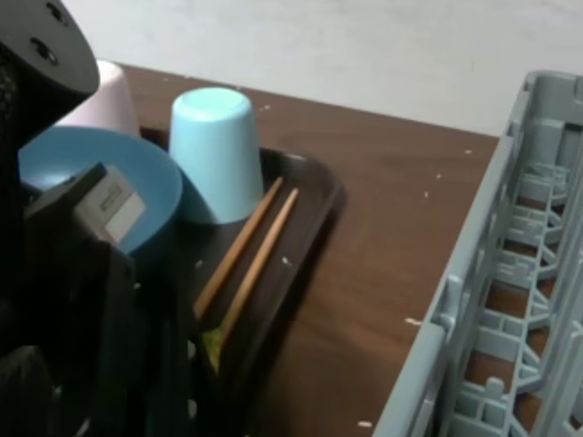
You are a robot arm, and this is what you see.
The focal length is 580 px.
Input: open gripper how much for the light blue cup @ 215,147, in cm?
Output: 6.0 cm.
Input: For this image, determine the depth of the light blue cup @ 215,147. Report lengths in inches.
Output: 16.0 in.
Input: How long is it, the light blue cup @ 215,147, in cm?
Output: 10.0 cm.
